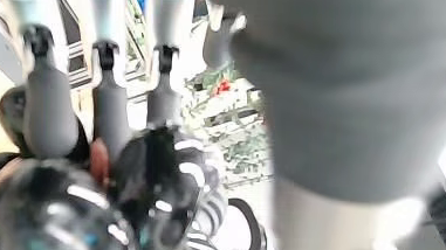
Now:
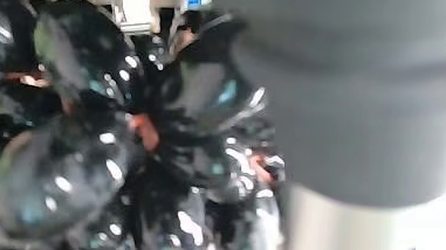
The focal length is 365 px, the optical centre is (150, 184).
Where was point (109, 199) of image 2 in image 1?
moved
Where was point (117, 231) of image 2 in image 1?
moved
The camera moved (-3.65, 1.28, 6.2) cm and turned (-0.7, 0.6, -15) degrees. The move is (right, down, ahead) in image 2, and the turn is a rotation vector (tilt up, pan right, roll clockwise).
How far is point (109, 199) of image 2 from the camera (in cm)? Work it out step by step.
In image 1: it moved, so can't triangulate
Depth by eye: about 8.9 cm
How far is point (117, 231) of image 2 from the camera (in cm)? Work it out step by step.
In image 1: it moved, so can't triangulate
Depth by eye: about 9.7 cm
